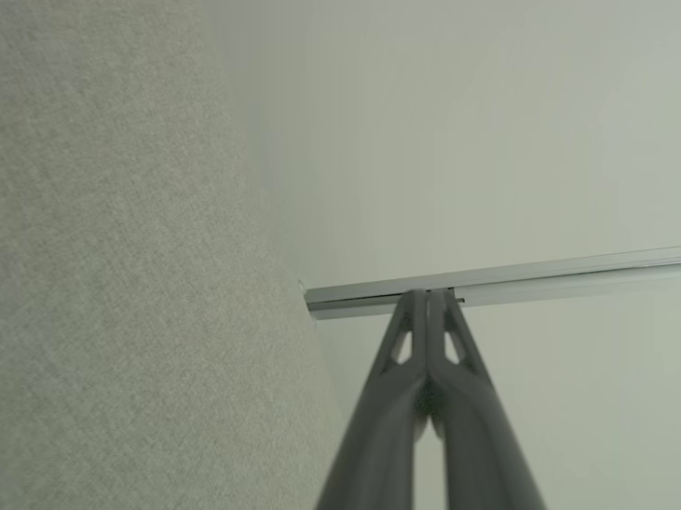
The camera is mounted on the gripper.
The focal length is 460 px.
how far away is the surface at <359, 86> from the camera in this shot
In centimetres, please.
63.8 centimetres.
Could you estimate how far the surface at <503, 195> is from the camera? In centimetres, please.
64.4 centimetres from the camera.
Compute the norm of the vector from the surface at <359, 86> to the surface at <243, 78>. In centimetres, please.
15.9 centimetres
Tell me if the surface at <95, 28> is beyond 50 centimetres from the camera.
No
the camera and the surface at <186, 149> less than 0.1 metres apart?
No
